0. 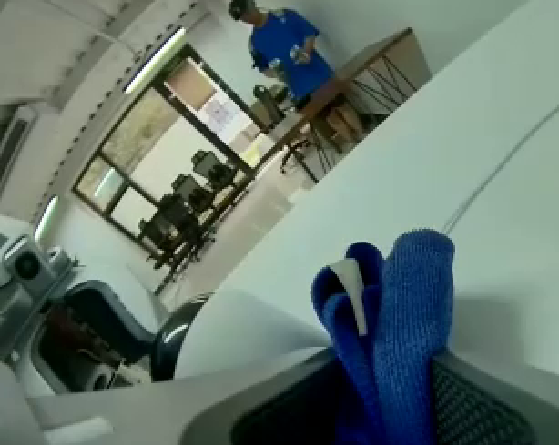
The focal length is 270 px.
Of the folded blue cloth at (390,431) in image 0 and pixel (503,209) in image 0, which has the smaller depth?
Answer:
folded blue cloth at (390,431) in image 0
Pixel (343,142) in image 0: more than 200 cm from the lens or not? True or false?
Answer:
True
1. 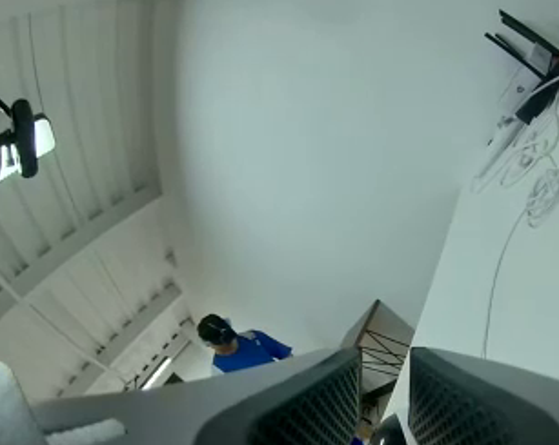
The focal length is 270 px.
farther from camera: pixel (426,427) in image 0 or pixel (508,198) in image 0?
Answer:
pixel (508,198) in image 0
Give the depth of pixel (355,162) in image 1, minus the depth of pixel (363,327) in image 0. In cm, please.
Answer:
105.4
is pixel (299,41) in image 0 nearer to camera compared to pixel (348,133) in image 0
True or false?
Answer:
True
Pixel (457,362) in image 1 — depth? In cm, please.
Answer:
7.1
